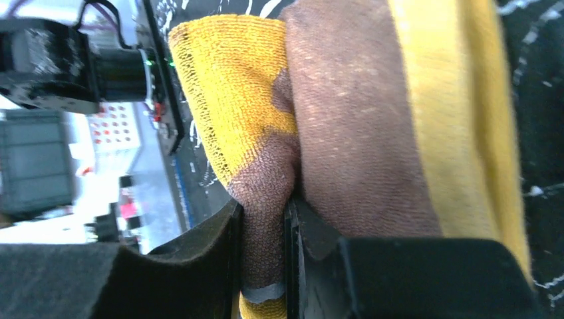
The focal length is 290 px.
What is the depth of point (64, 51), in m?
0.275
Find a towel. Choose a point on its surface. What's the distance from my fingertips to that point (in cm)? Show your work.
Where the fingertips would meet: at (266, 195), depth ≈ 14.9 cm
Towel: at (347, 94), depth ≈ 10.1 cm
Forward = object depth - fingertip depth = 10.1 - 14.9 = -4.8 cm
Right of the fingertips ≈ 3.1 cm
Down from the fingertips ≈ -4.1 cm
Straight-line distance = √(forward² + right² + down²) = √((-4.8)² + 3.1² + (-4.1)²) = 7.0 cm
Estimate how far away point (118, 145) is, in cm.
53.2
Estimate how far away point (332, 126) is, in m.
0.106
